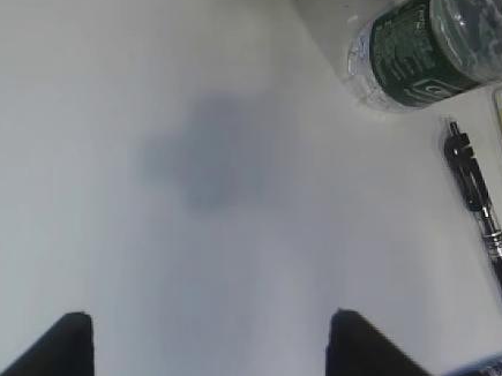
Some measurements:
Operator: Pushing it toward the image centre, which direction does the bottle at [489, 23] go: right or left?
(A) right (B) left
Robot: (B) left
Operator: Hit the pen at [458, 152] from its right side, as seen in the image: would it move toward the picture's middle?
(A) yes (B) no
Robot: (A) yes
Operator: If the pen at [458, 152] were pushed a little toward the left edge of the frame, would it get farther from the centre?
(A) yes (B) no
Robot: (B) no
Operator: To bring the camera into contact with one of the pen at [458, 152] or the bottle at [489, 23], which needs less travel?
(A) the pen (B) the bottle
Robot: (B) the bottle
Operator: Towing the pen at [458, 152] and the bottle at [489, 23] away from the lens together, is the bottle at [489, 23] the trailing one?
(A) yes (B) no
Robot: (A) yes
